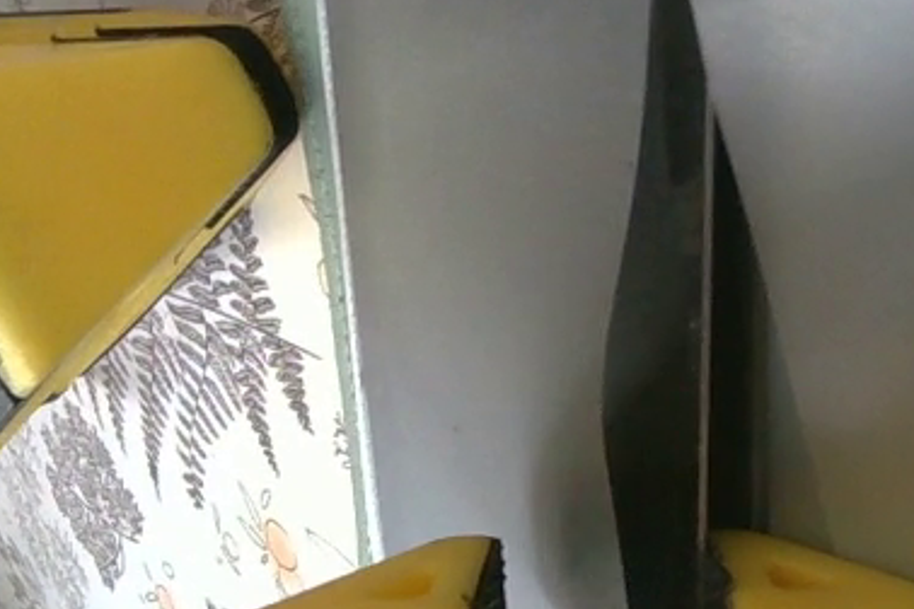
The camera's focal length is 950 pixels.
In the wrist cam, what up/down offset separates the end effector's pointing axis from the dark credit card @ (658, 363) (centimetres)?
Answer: up 2.3
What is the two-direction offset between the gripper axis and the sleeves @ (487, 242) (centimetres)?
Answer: left 1.2, up 2.4
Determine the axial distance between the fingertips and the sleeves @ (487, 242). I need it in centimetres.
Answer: 2.5
